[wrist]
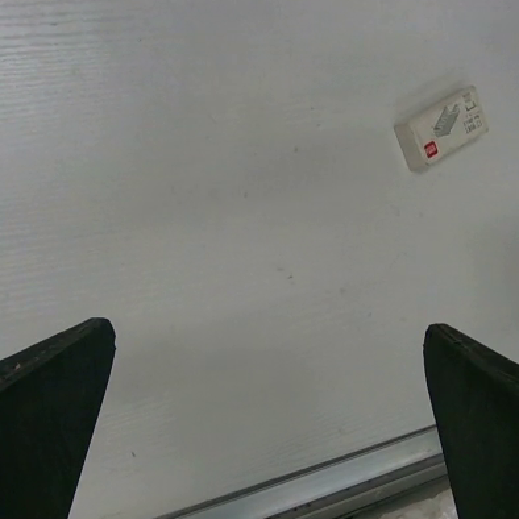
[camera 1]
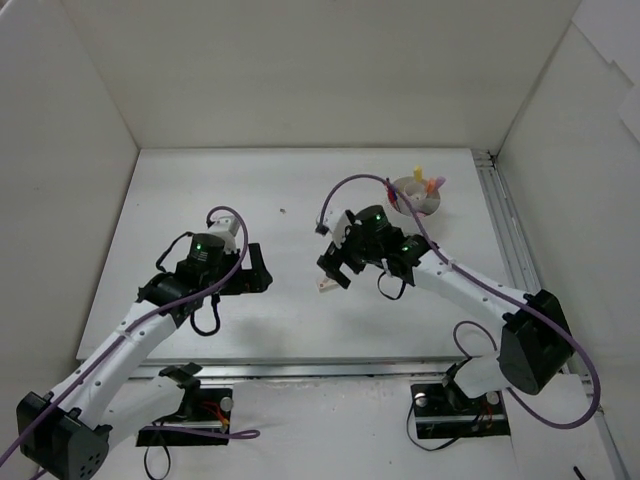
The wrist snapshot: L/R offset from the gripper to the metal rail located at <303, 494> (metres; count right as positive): +0.02
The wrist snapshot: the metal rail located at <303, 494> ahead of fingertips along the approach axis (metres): 0.02
